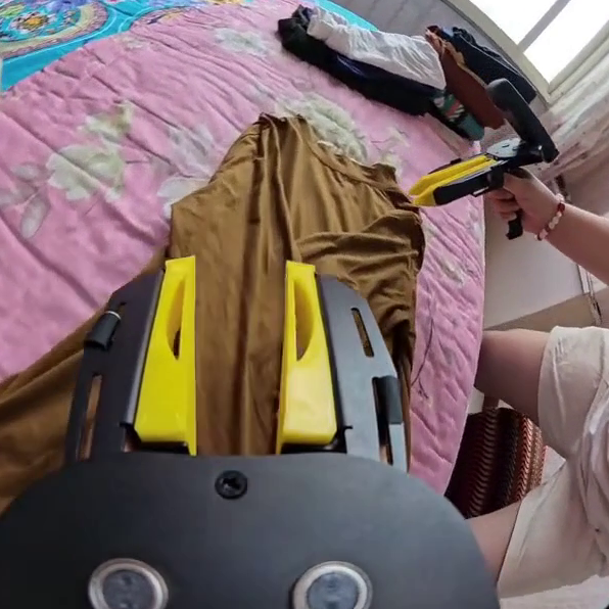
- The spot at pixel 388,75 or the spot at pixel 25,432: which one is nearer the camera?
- The spot at pixel 25,432
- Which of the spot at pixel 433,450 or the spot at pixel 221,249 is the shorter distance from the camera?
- The spot at pixel 221,249
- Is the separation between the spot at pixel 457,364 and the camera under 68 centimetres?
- Yes
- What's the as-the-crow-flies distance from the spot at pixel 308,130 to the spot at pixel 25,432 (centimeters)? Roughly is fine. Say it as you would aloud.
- Fifty-one centimetres
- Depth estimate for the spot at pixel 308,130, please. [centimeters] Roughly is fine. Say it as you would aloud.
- Forty centimetres
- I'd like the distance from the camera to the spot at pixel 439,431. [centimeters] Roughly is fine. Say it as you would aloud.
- Thirty-seven centimetres
